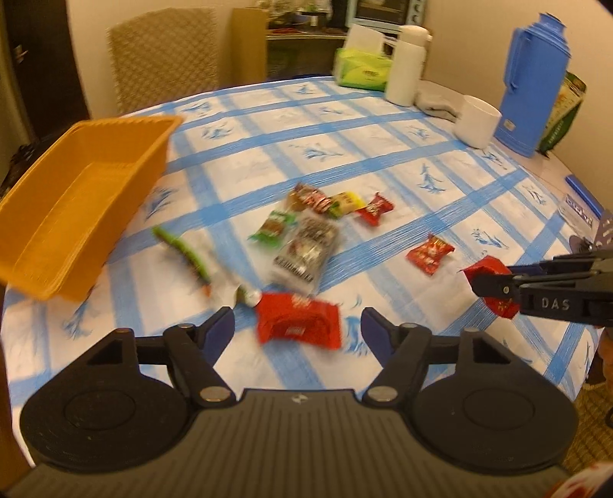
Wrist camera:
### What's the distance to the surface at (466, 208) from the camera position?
Around 33.5 cm

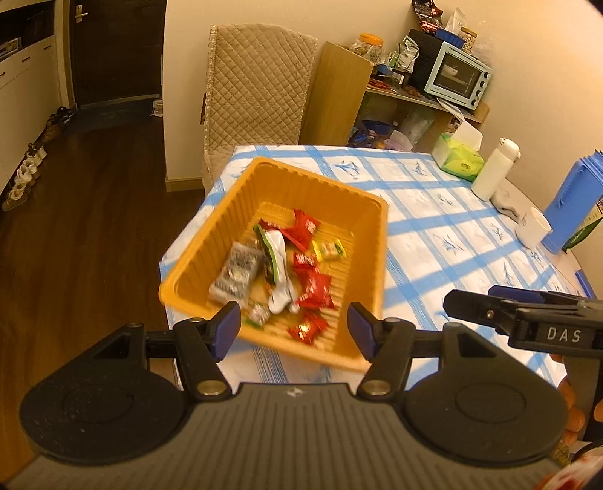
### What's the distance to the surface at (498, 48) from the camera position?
Around 96.3 cm

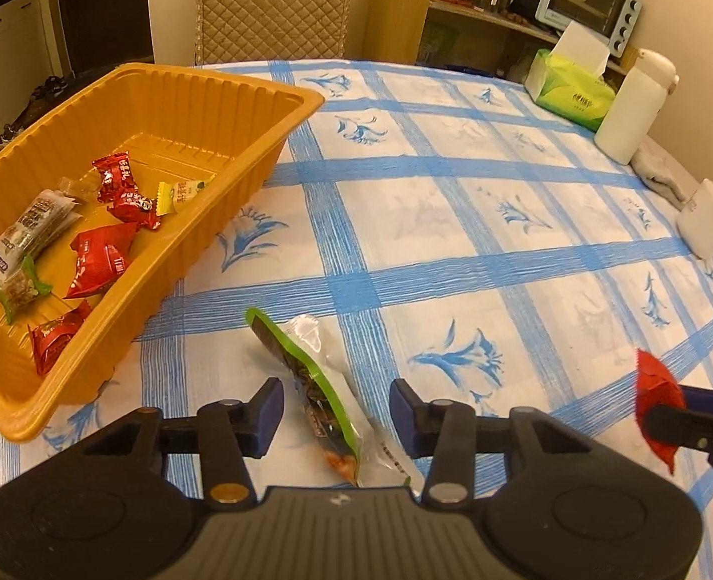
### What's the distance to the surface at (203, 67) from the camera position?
Around 39.5 cm

